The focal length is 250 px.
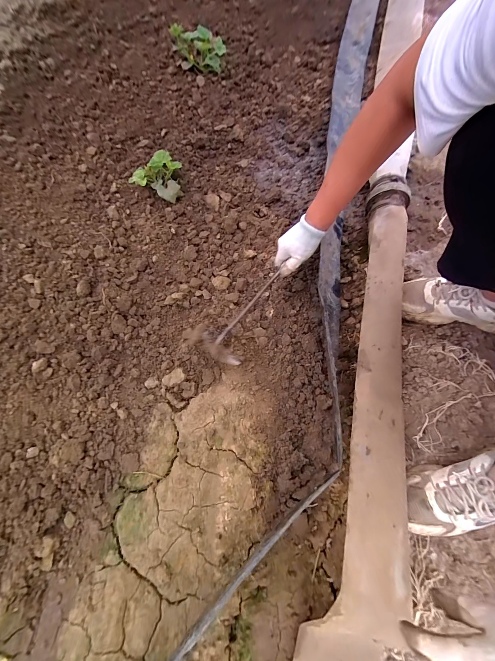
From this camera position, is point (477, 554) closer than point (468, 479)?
No

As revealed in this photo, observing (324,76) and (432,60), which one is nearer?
(432,60)

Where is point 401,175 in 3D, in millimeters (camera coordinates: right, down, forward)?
(380, -383, 614)

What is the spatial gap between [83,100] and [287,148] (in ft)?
2.072

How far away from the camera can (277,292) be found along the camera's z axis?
60.9 centimetres

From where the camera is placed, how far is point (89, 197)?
69.5 cm

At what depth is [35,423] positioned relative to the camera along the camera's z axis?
534 mm

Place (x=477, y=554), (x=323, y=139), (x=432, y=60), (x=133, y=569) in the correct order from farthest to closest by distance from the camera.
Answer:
(x=323, y=139), (x=133, y=569), (x=477, y=554), (x=432, y=60)

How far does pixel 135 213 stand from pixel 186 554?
80.9 cm

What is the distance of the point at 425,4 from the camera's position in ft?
3.200

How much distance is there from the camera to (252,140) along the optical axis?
786 mm

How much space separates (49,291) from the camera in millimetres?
600

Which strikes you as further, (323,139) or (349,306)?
(323,139)

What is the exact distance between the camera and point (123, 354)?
23.47 inches

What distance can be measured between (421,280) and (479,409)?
0.274m

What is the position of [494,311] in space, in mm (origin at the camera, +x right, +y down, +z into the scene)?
(446, -35, 448)

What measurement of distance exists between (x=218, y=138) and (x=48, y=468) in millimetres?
989

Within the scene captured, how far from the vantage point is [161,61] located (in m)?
0.844

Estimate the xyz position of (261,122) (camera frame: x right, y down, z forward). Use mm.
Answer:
(47, -691, 826)

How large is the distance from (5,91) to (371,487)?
134.8 centimetres

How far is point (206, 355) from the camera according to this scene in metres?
0.589

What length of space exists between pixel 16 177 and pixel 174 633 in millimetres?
1093

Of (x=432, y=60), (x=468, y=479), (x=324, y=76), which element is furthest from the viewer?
(x=324, y=76)
